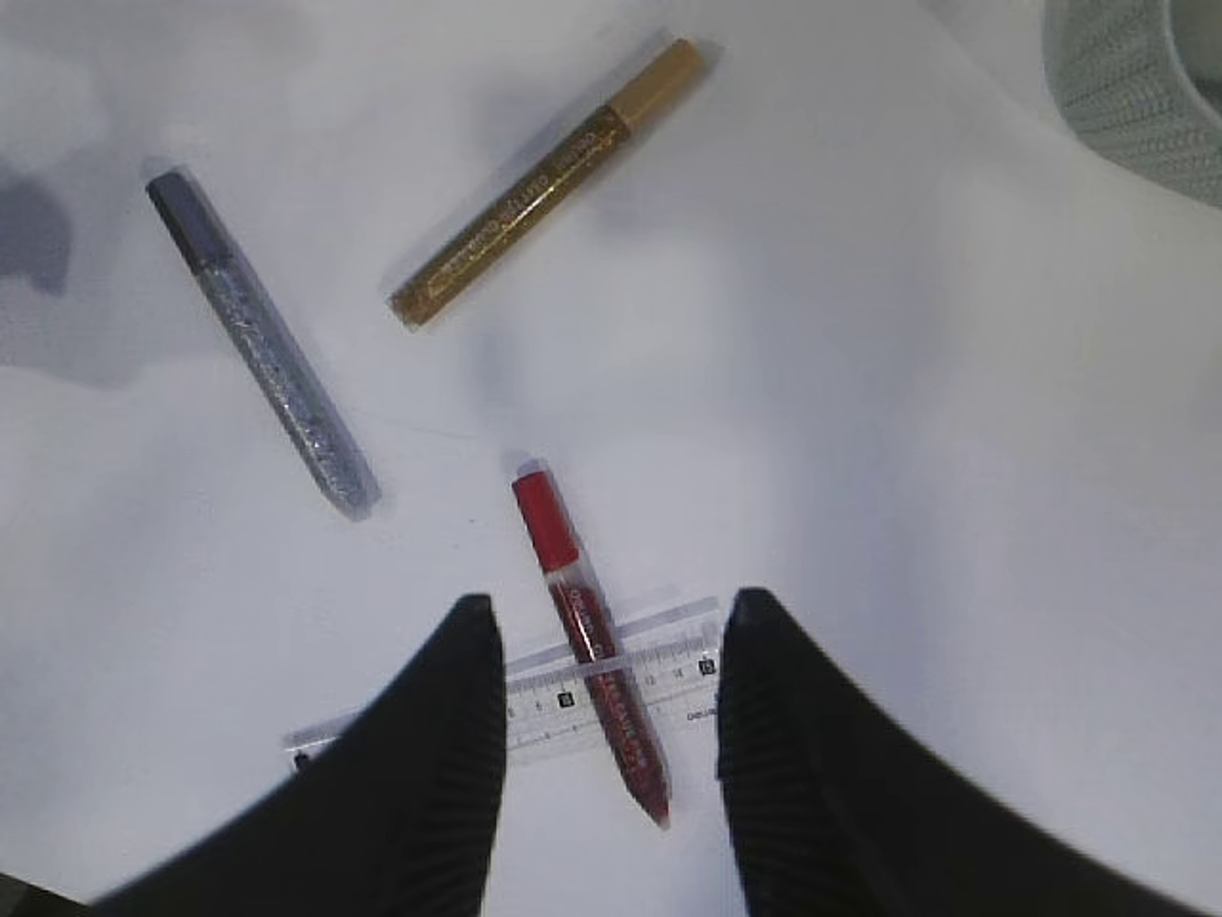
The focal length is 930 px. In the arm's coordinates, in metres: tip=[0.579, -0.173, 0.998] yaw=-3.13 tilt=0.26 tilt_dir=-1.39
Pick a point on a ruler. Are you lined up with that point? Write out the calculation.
Ruler: pixel (678, 673)
Where the gripper would land: (621, 394)
Gap right in the picture ~ 0.019 m
Gap up in the picture ~ -0.092 m
Picture right, in the arm's axes = (cos(yaw), sin(yaw)) = (cos(-3.13), sin(-3.13)) = (-1.000, -0.012)
Picture up, in the arm's axes = (-sin(yaw), cos(yaw)) = (0.012, -1.000)
Move = gap right * picture right + gap up * picture up = 0.019 * (-1.000, -0.012) + (-0.092) * (0.012, -1.000) = (-0.020, 0.092) m
Goal = tip + move = (0.579, -0.173) + (-0.020, 0.092) = (0.559, -0.081) m
Distance to move = sqrt((-0.020)**2 + 0.092**2) = 0.094 m
Lined up (within 0.02 m)? 0.094 >= 0.02, so no
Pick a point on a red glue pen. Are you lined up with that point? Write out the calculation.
Red glue pen: pixel (587, 642)
Where the gripper would land: (621, 394)
Gap right in the picture ~ -0.012 m
Gap up in the picture ~ -0.083 m
Picture right, in the arm's axes = (cos(yaw), sin(yaw)) = (cos(-3.13), sin(-3.13)) = (-1.000, -0.012)
Picture up, in the arm's axes = (-sin(yaw), cos(yaw)) = (0.012, -1.000)
Move = gap right * picture right + gap up * picture up = -0.012 * (-1.000, -0.012) + (-0.083) * (0.012, -1.000) = (0.011, 0.083) m
Goal = tip + move = (0.579, -0.173) + (0.011, 0.083) = (0.590, -0.090) m
Distance to move = sqrt(0.011**2 + 0.083**2) = 0.084 m
Lined up (within 0.02 m)? 0.084 >= 0.02, so no
